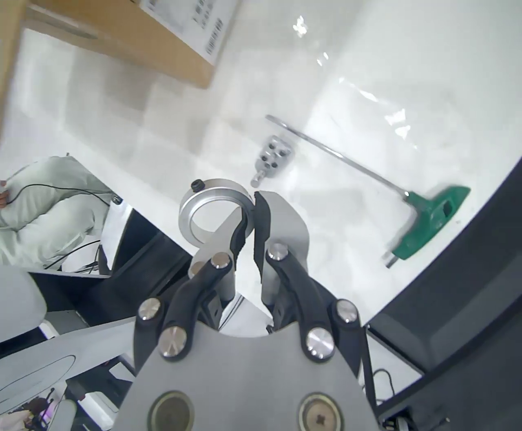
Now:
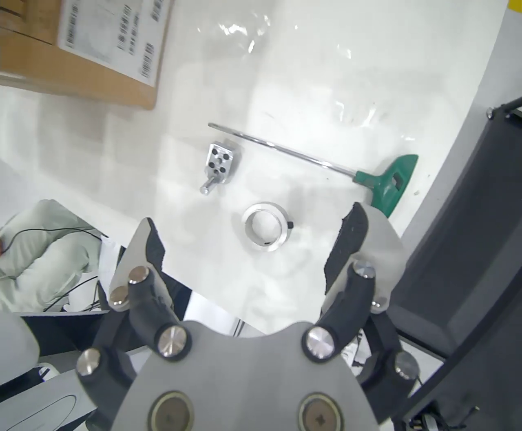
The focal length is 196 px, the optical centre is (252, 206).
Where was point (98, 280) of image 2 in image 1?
[100, 244]
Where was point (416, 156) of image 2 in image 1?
[468, 190]
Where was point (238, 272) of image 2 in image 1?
hidden
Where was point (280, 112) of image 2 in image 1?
[344, 119]
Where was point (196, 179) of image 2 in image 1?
[241, 168]
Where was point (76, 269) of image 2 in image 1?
[80, 231]
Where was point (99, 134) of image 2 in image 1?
[141, 103]
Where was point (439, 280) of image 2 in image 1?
[430, 296]
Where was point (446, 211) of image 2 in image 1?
hidden
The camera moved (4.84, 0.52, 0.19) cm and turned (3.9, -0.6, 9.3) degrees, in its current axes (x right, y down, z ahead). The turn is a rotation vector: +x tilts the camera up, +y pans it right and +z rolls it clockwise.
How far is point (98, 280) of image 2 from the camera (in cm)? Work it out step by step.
Match in image 1: (100, 244)
Lens distortion: too large to triangulate
Depth by eye: about 74.9 cm
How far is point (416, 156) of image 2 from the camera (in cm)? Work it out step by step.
Match in image 1: (468, 190)
Lens distortion: too large to triangulate
Depth by eye: about 13.6 cm
